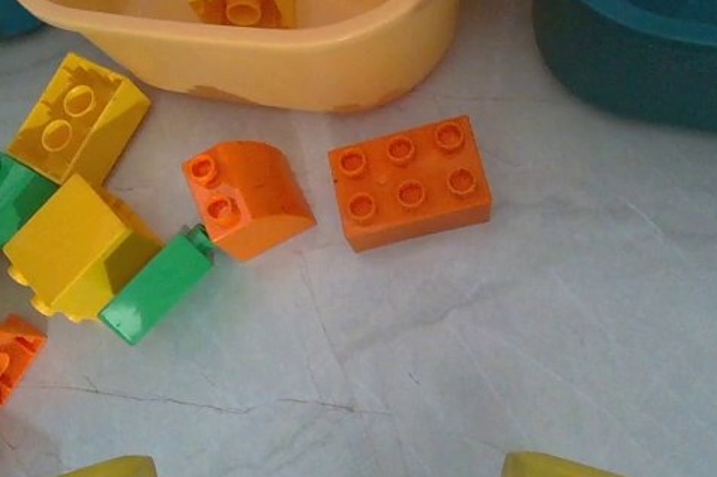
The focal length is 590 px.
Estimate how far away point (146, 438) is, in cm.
21.0
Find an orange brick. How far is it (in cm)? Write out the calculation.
Location: (407, 185)
Edge pixels: (338, 201), (482, 166)
Apparent size = √((482 − 338)² + (201 − 166)²) = 148 px
Actual size ≈ 4.7 cm
Distance from the camera = focal length × actual size ÷ apparent size = 590 × 4.7 ÷ 148 = 18.7 cm
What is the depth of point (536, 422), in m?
0.182
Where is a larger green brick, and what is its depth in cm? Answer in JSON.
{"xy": [3, 192], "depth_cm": 21.6}
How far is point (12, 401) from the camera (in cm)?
22.6
